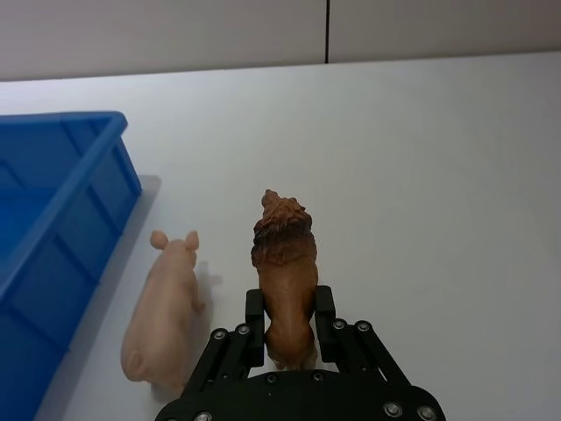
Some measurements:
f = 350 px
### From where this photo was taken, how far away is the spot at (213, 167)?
342 mm

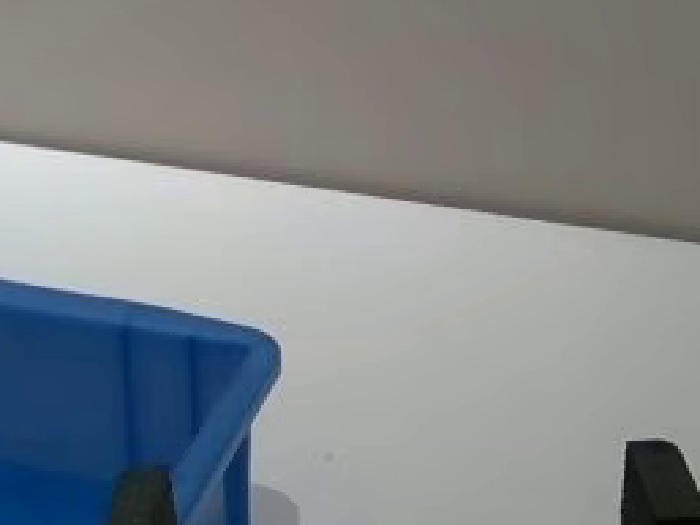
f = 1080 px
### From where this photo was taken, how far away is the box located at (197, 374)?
353 mm

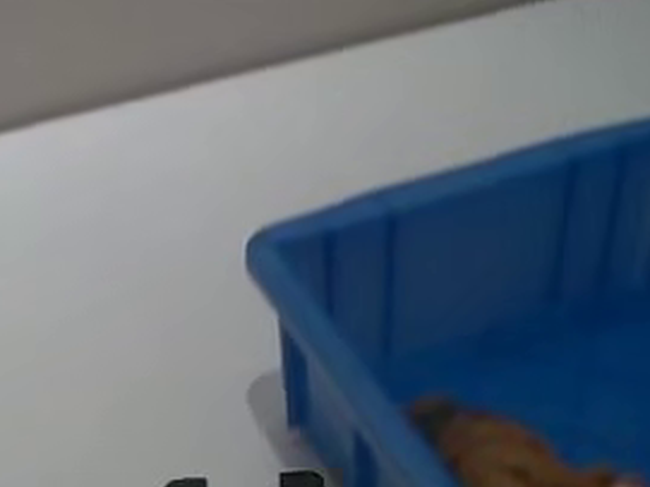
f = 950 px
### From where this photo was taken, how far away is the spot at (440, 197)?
317 mm

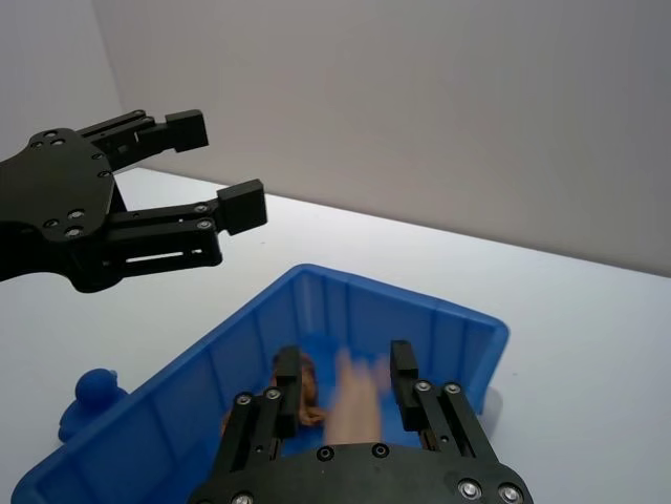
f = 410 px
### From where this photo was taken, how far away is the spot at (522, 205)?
489 mm

